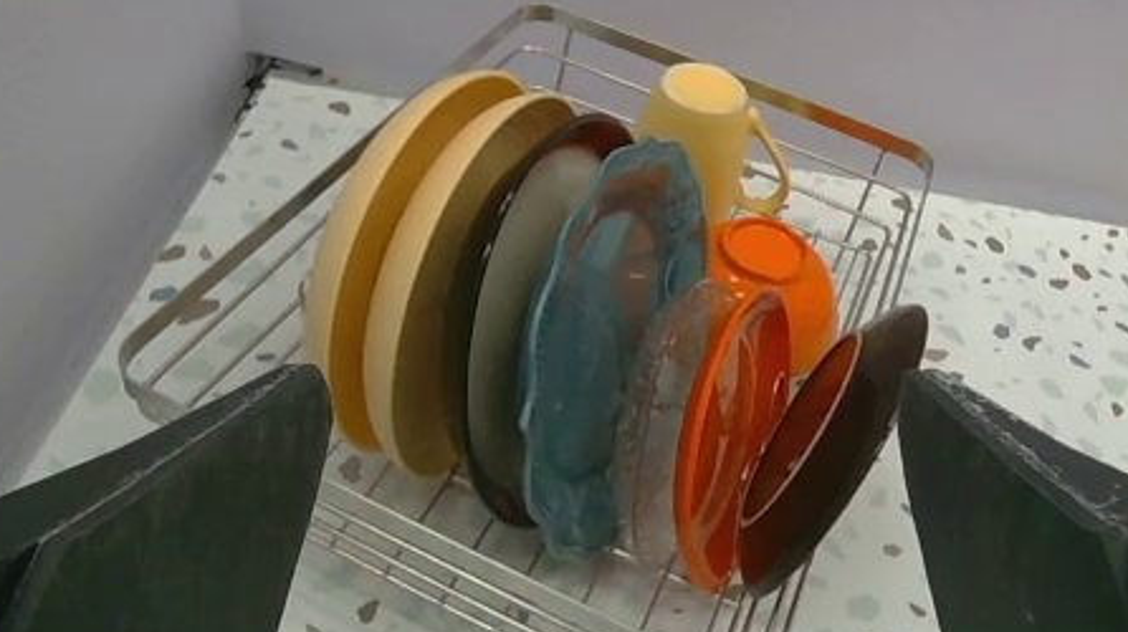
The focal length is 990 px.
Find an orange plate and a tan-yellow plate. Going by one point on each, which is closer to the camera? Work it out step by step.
Orange plate: pixel (742, 385), depth ~ 47.1 cm
Tan-yellow plate: pixel (410, 370), depth ~ 40.5 cm
Comparison: 40.5 < 47.1
Answer: tan-yellow plate
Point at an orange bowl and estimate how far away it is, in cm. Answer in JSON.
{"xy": [760, 256], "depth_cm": 58.6}
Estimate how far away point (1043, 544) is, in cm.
9.5
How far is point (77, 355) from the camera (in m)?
0.55
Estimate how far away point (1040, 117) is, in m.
0.80
